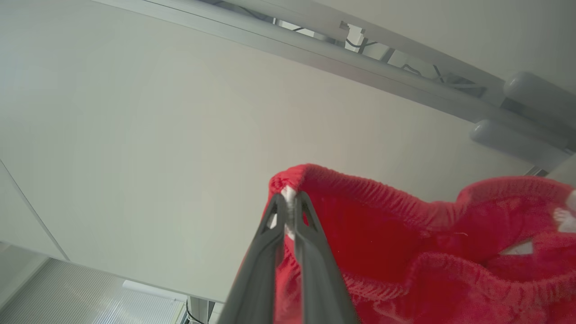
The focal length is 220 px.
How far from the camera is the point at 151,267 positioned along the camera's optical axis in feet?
2.588

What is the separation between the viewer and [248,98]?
0.378 m

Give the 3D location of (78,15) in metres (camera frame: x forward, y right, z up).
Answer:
(0.334, -0.338, 0.265)

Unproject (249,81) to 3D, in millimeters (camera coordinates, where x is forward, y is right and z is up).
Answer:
(361, -64, 161)

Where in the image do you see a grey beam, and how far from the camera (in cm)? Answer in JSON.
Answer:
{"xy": [314, 54], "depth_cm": 32.4}

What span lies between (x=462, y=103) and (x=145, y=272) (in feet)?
3.457

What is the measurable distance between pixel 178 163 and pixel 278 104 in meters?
0.271

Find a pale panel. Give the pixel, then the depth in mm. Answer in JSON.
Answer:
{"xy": [157, 134], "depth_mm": 454}

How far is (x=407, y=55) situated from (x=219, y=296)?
934 mm

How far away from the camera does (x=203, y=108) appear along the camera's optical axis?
403 millimetres

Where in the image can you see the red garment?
[382,234]

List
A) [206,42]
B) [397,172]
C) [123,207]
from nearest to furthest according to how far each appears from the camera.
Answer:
1. [206,42]
2. [397,172]
3. [123,207]

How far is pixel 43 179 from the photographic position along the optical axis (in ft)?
1.913

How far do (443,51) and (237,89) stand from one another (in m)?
0.308

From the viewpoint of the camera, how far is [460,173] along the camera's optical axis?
0.390 meters

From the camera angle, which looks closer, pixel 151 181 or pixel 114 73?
pixel 114 73

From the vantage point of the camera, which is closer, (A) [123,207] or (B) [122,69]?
(B) [122,69]

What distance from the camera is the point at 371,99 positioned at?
34.5 cm

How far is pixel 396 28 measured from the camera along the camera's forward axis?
0.289 metres

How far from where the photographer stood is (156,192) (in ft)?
1.833
